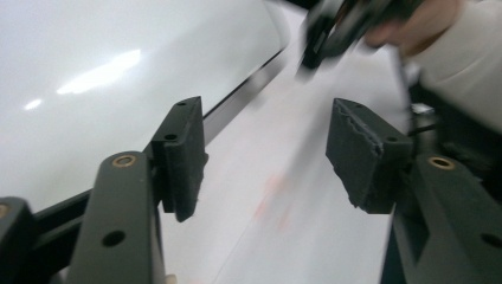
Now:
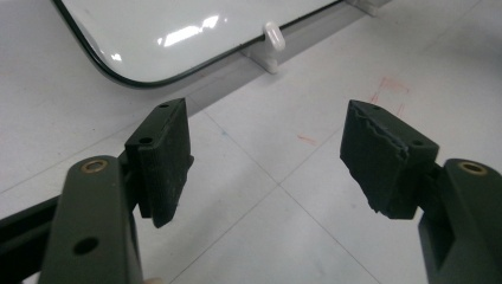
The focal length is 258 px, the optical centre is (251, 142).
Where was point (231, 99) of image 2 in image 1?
hidden
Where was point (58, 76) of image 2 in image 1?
out of view
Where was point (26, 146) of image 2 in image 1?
out of view
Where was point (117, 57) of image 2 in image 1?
out of view
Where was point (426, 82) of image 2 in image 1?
[310, 169]
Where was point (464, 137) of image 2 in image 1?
[346, 227]
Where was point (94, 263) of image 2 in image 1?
on the gripper
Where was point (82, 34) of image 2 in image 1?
out of view
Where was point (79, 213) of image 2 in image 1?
on the gripper
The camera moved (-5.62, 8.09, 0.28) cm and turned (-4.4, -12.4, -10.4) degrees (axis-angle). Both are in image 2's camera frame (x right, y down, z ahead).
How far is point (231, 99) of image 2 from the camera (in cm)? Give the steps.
Match in image 1: hidden, so can't triangulate
Depth by eye ≈ 19.3 cm
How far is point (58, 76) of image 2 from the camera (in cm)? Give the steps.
Match in image 1: out of view, so can't triangulate
Depth by eye ≈ 18.3 cm
